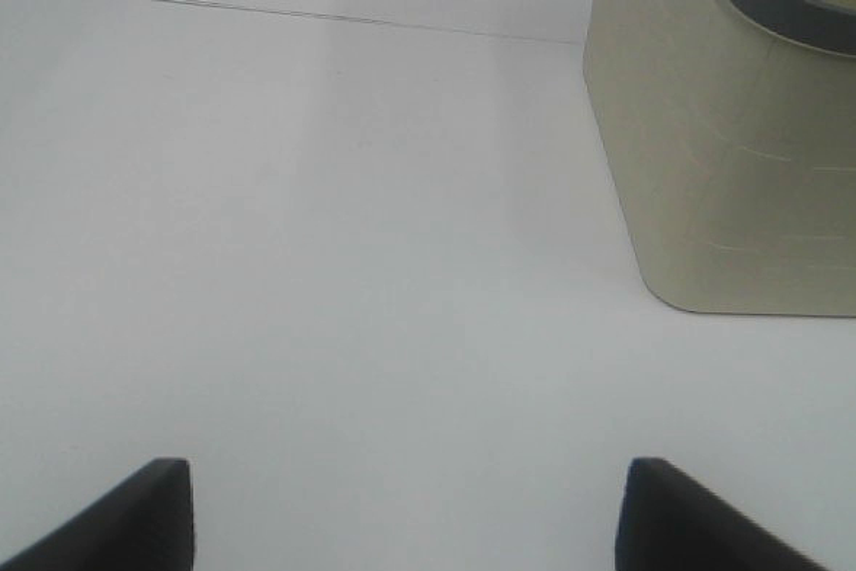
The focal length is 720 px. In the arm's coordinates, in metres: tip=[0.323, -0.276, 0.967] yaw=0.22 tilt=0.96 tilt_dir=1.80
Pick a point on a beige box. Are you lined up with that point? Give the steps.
Beige box: pixel (727, 175)
Going straight down, the gripper lands: below the image
Gap right in the image ~ 0.171 m
Gap up in the image ~ 0.236 m
Image right, in the arm's axes = (cos(yaw), sin(yaw)) = (cos(0.22), sin(0.22)) = (0.976, 0.218)
Image up, in the arm's axes = (-sin(yaw), cos(yaw)) = (-0.218, 0.976)
Move = gap right * image right + gap up * image up = 0.171 * (0.976, 0.218) + 0.236 * (-0.218, 0.976) = (0.115, 0.268) m
Target = tip + move = (0.323, -0.276) + (0.115, 0.268) = (0.438, -0.008) m
Distance to move = sqrt(0.115**2 + 0.268**2) = 0.292 m
Lined up (within 0.02 m)? 0.292 >= 0.02, so no
